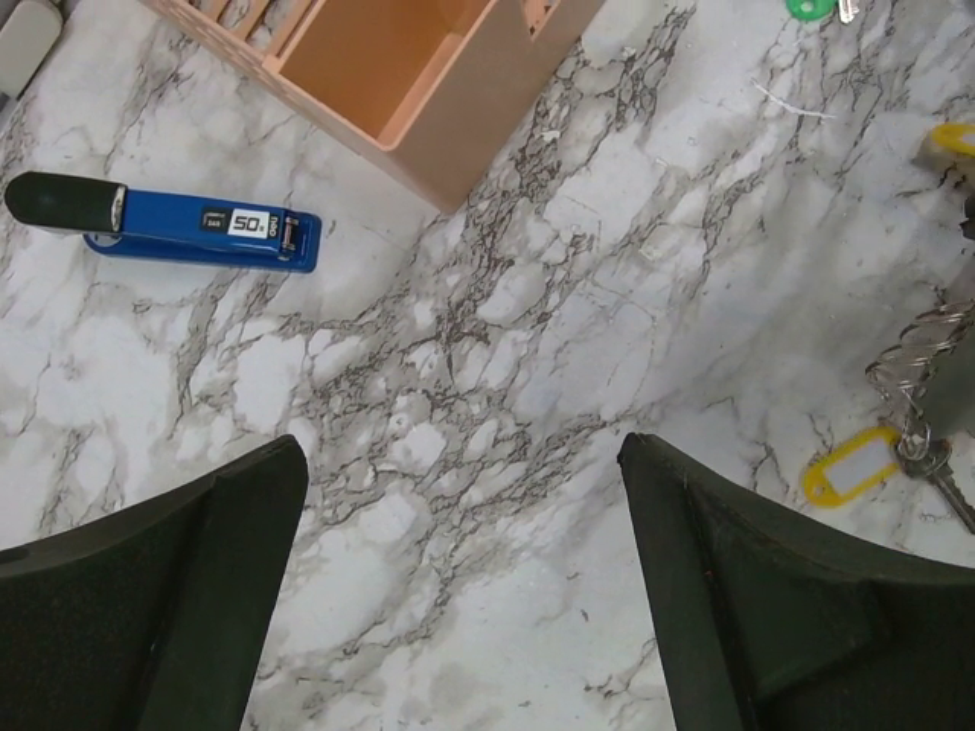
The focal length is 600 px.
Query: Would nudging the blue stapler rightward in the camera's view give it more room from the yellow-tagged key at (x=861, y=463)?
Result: no
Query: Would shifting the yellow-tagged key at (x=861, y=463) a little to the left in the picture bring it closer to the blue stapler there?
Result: yes
